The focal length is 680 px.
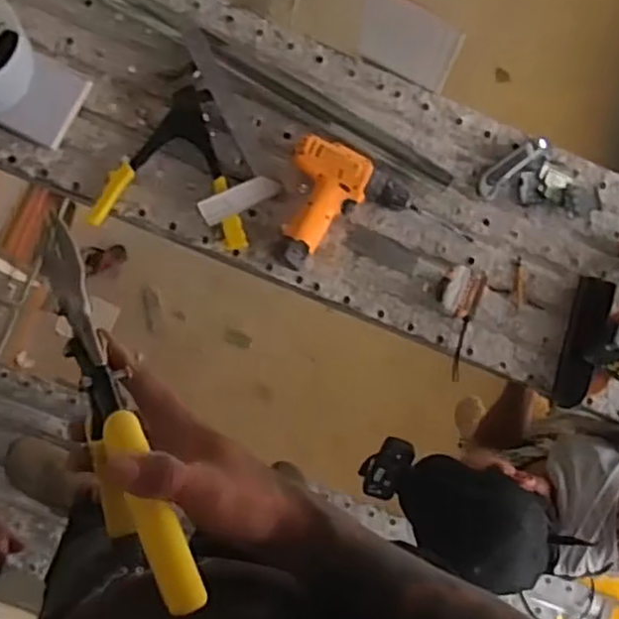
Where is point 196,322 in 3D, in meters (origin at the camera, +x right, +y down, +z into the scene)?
(-0.462, 0.063, 2.818)

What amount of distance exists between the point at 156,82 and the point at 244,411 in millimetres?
1873

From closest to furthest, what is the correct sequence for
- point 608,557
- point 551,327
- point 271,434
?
point 608,557 < point 551,327 < point 271,434

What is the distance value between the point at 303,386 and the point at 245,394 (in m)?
0.245

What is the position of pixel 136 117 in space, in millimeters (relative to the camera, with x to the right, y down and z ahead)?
(-263, -288, 1078)

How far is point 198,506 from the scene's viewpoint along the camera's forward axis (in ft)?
1.217

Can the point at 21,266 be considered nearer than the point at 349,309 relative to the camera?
No

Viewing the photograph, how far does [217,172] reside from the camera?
106.3 cm

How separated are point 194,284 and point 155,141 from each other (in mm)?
1750

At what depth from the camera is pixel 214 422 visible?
2814 mm

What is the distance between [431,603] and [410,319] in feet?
2.283

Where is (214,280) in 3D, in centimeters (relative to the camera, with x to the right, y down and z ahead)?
(-38.3, -11.0, 280.1)

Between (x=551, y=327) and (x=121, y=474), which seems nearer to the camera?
(x=121, y=474)

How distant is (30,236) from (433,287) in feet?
5.997

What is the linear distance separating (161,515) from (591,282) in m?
0.905

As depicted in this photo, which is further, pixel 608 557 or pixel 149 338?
pixel 149 338

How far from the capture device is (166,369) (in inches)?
110.04

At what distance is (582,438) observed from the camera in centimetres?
110.5

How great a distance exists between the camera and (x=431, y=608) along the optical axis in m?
0.396

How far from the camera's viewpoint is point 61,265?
2630mm

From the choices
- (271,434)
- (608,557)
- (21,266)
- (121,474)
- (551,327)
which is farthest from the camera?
(271,434)

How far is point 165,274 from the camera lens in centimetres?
277.7

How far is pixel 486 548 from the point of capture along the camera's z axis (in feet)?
2.826
